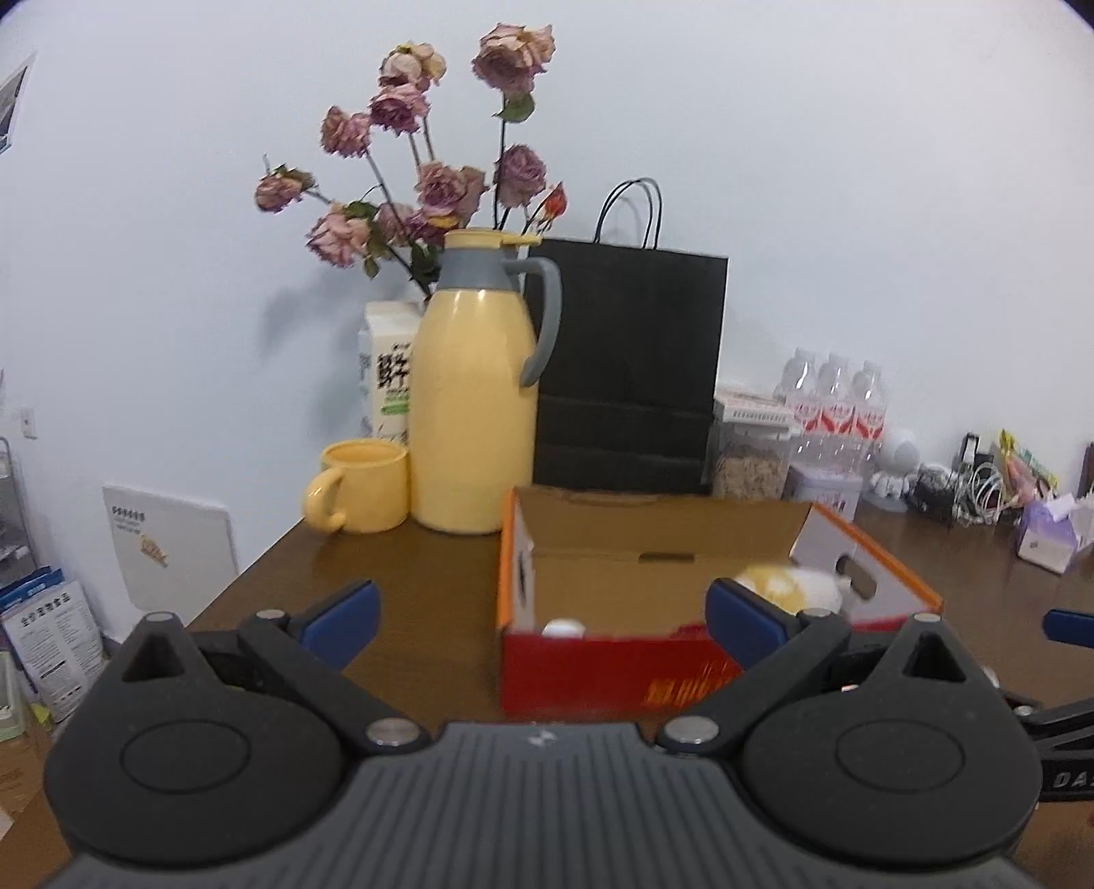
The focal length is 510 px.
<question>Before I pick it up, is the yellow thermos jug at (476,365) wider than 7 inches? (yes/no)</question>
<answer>No</answer>
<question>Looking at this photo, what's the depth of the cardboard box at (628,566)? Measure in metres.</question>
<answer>0.488 metres</answer>
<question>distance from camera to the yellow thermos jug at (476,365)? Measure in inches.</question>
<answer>19.2 inches</answer>
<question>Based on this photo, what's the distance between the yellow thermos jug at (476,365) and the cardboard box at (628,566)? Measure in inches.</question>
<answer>9.7 inches</answer>
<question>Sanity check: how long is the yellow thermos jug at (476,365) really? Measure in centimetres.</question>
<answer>31.2 centimetres</answer>
